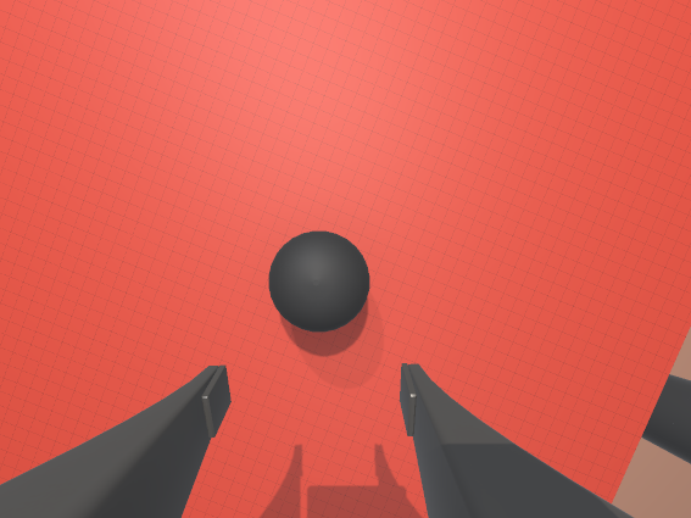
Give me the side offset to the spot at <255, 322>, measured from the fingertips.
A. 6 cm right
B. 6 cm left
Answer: B. 6 cm left
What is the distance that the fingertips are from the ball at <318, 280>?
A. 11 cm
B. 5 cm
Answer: A. 11 cm
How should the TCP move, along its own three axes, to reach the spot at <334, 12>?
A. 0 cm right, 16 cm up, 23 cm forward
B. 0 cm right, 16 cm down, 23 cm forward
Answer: A. 0 cm right, 16 cm up, 23 cm forward
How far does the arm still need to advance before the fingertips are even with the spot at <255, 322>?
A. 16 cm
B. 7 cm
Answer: A. 16 cm
